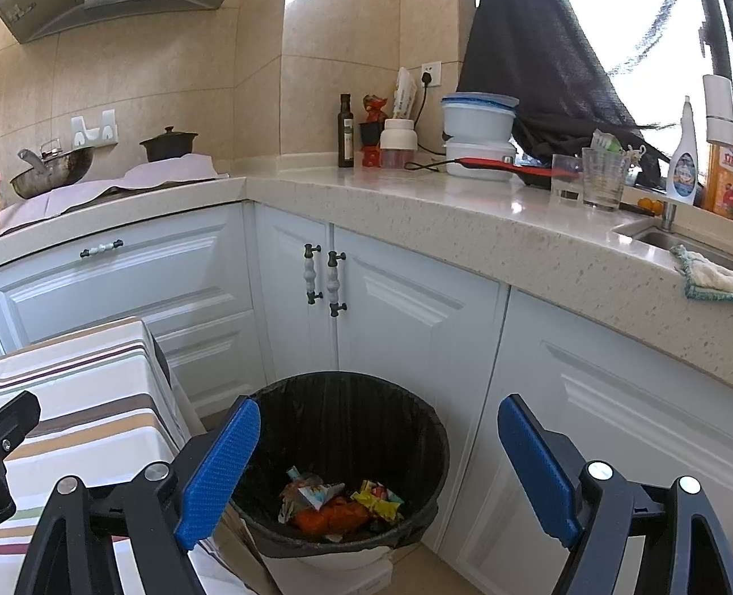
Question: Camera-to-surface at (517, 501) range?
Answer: 38.3 centimeters

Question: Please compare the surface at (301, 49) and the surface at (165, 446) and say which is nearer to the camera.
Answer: the surface at (165, 446)

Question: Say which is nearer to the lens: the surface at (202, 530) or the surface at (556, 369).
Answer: the surface at (202, 530)

